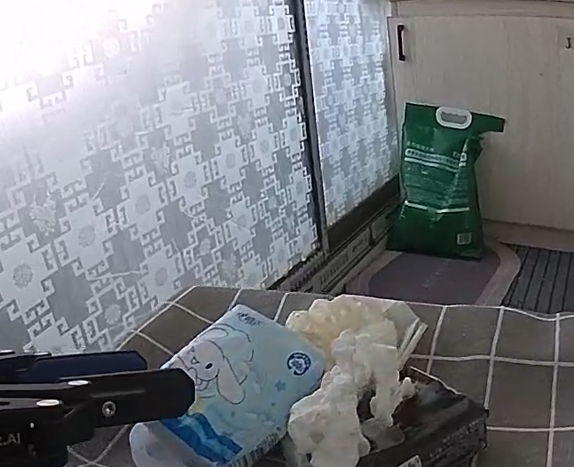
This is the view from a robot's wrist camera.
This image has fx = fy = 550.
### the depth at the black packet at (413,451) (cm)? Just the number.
18.7

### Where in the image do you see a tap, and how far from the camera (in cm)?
no tap visible

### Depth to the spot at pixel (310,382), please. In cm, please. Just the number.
23.2

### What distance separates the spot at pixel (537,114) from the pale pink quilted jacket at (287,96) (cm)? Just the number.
not in this picture

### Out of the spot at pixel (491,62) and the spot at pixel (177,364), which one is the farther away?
spot at pixel (491,62)

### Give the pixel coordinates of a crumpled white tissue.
(351,415)

